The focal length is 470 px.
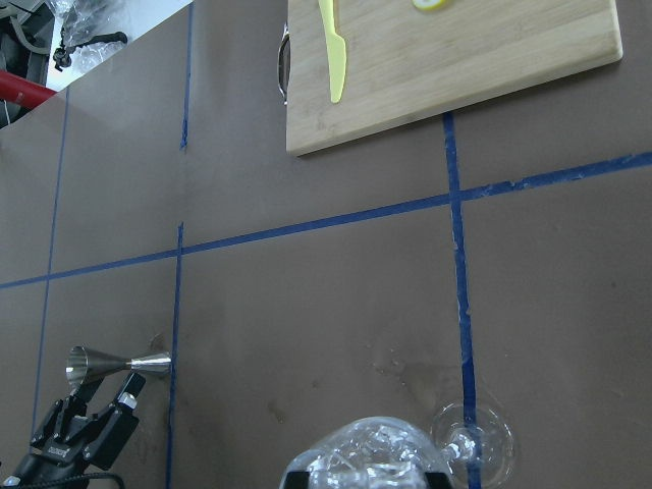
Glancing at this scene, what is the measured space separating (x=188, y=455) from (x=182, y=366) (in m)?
0.110

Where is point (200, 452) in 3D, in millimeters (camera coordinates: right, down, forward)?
(-155, 256, 574)

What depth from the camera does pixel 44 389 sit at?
0.841 m

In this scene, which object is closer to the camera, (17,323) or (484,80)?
(484,80)

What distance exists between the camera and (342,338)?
0.476 m

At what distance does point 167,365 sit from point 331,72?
43.1 cm

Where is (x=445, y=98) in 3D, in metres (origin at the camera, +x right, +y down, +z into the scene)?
(0.108, -0.132, 0.429)

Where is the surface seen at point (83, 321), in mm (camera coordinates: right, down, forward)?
(-412, 132, 793)

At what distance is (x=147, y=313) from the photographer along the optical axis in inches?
26.97

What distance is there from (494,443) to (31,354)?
2.852 ft

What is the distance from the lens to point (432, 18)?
45.0cm

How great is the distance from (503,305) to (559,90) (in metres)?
0.182

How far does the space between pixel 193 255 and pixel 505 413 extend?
43.8 centimetres

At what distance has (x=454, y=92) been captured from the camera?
425 mm

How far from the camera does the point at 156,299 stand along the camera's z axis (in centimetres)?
67.7

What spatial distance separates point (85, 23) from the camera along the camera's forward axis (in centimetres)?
111.1

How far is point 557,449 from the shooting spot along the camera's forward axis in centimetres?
34.7

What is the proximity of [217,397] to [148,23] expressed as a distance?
0.841 m

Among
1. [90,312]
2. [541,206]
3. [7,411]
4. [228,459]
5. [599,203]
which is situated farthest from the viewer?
[7,411]

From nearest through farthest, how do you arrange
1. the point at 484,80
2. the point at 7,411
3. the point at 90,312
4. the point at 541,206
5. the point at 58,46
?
the point at 541,206 < the point at 484,80 < the point at 90,312 < the point at 7,411 < the point at 58,46

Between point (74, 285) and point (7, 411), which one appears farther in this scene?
point (7, 411)

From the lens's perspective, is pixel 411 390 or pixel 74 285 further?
pixel 74 285

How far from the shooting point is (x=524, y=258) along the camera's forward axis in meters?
0.382
